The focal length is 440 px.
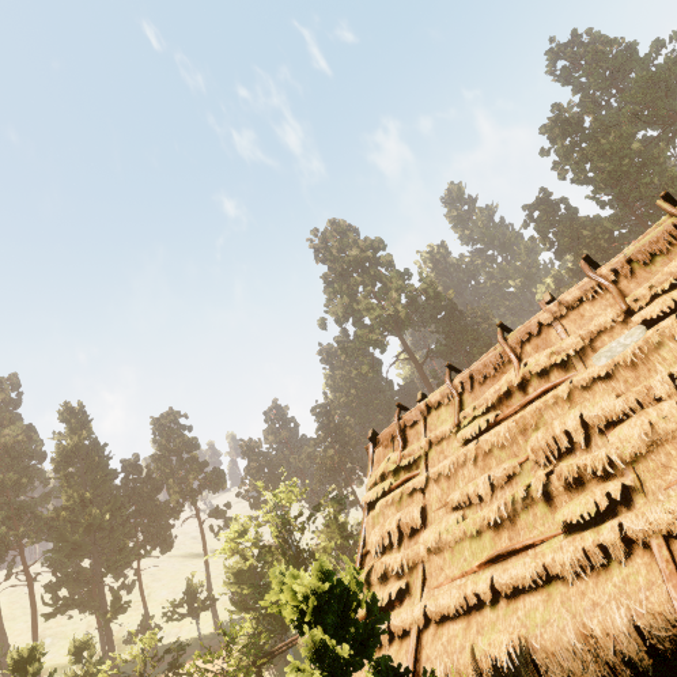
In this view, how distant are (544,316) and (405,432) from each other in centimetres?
460

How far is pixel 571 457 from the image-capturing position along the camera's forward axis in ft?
22.7

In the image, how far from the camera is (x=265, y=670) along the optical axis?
142ft

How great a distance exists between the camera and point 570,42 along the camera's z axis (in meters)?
66.3

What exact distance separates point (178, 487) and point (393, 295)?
39.6 meters

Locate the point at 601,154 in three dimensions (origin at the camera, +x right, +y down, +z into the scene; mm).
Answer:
(34309, -24134, 55533)

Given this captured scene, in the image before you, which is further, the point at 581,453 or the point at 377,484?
the point at 377,484

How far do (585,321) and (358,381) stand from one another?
210 ft

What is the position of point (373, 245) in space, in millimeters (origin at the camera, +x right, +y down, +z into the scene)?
(5648, -15207, 69429)

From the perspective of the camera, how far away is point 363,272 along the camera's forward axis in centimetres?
6916

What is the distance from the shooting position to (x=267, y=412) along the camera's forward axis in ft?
258

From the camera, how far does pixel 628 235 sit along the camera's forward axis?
58487mm

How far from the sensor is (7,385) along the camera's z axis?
6188 centimetres

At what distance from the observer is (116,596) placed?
47.4 meters

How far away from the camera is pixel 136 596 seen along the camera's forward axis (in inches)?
3132

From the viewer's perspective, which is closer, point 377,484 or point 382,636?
point 382,636

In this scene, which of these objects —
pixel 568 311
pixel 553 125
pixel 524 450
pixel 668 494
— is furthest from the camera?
pixel 553 125

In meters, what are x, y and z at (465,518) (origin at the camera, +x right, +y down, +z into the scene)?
(2.30, 3.23, 8.05)

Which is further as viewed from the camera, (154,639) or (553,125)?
(553,125)

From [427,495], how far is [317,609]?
4.53 metres

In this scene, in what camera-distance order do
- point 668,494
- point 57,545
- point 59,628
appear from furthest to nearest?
point 59,628 > point 57,545 > point 668,494

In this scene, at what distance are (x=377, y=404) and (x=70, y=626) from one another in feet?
198

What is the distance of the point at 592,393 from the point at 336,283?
64.5m
